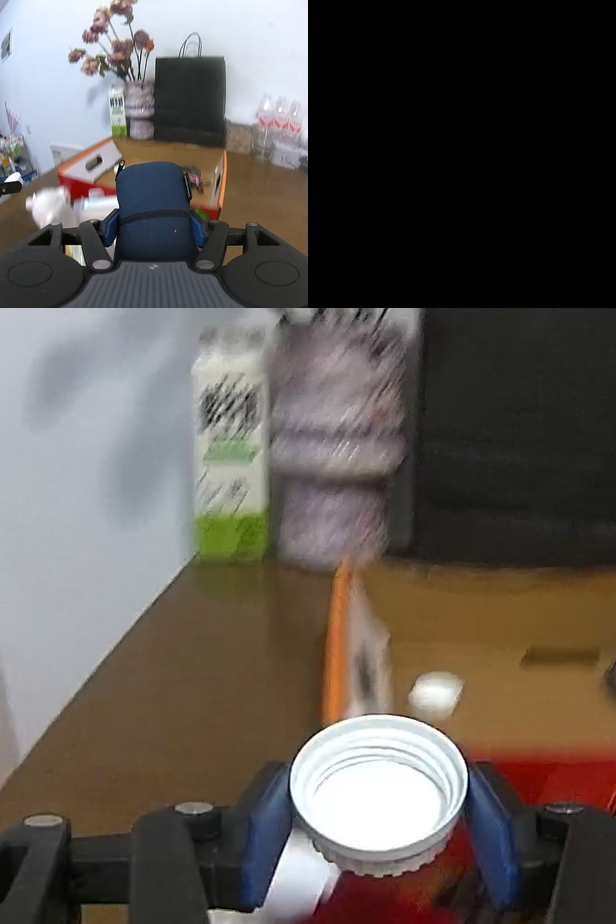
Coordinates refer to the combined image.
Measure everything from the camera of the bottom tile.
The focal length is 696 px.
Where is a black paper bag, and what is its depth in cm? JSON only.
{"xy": [550, 414], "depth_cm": 62.8}
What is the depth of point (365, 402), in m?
0.625
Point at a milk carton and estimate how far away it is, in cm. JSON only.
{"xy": [230, 451], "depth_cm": 66.7}
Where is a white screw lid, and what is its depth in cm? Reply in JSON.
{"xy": [378, 799], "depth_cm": 14.4}
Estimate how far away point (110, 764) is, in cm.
36.7
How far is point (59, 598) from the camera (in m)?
0.847
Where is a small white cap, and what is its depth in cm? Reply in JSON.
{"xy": [436, 694], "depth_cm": 43.8}
